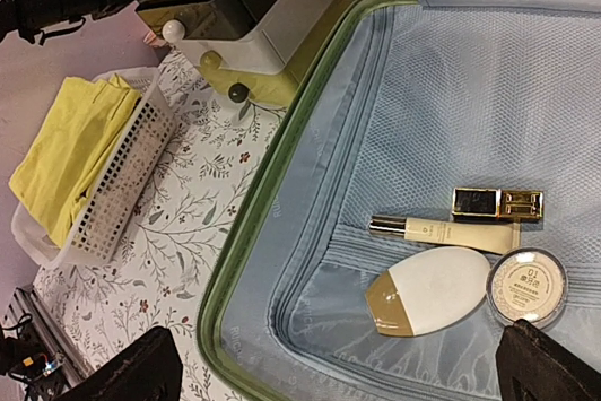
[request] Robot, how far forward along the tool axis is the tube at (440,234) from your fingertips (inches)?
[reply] 6.9 inches
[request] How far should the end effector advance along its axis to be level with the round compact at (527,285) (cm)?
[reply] 11.5 centimeters
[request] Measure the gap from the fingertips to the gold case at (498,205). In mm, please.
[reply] 228 millimeters
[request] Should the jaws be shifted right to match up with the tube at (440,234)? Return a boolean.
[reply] true
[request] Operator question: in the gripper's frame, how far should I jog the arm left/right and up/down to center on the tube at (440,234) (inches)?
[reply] 3.3 inches right, 3.7 inches down
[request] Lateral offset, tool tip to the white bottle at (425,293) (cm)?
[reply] 6.6 centimeters right
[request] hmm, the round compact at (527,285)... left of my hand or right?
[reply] right
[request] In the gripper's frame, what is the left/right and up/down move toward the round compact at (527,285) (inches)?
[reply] 5.4 inches right, 3.9 inches down
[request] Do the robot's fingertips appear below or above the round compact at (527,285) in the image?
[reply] below
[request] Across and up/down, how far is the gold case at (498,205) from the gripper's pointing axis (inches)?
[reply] 5.0 inches right, 2.7 inches down
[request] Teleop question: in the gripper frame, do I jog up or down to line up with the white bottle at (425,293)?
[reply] down
